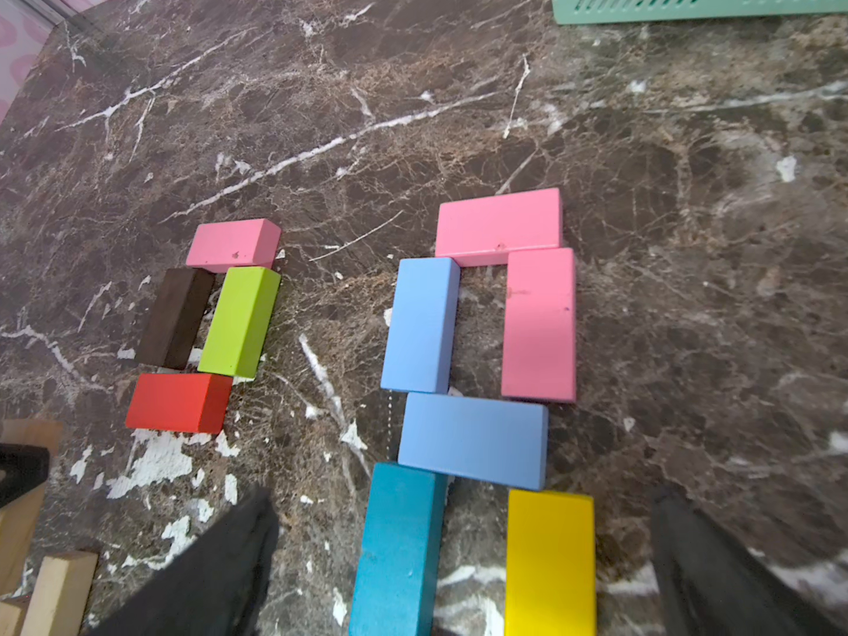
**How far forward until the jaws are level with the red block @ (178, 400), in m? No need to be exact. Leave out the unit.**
0.11

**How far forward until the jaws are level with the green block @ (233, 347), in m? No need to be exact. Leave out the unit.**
0.12

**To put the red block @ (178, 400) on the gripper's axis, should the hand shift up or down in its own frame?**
down

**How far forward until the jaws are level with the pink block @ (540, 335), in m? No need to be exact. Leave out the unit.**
0.08

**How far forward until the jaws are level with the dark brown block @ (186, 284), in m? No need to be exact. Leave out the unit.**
0.16

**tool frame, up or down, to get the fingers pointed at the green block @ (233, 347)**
down

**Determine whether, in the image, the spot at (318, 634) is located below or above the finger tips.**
below

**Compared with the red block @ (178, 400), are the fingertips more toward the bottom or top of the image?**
bottom

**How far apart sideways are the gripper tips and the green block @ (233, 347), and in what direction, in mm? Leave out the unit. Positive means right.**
-130

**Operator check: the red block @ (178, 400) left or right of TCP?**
left

